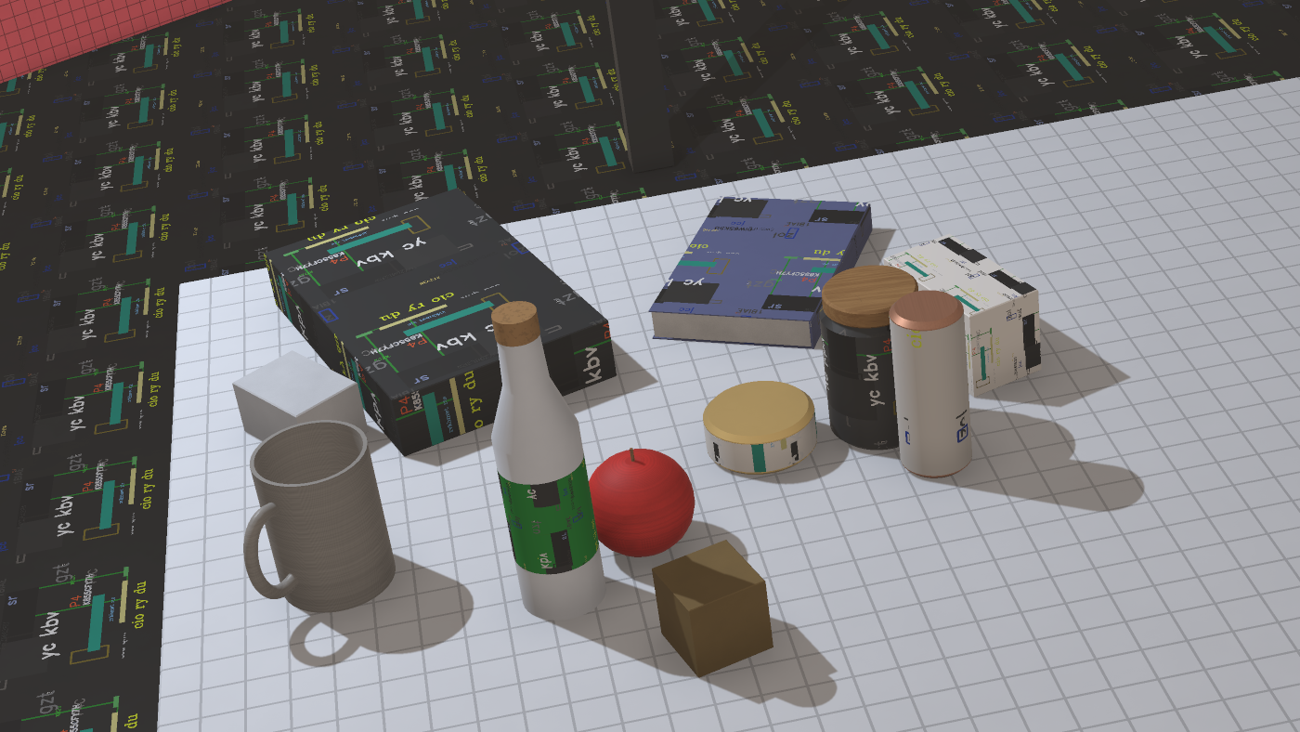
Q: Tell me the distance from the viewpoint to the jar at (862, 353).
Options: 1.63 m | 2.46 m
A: 1.63 m
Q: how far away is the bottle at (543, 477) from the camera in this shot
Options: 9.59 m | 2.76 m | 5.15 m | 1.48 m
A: 1.48 m
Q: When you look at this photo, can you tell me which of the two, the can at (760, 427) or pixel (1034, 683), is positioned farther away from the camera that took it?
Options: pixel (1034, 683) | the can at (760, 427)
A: the can at (760, 427)
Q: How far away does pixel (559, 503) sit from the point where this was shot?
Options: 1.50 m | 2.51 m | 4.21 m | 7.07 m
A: 1.50 m
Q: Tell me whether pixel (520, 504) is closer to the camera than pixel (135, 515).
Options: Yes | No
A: Yes
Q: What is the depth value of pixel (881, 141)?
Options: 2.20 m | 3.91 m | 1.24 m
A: 3.91 m
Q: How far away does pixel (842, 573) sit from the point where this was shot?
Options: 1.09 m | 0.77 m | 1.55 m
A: 1.55 m
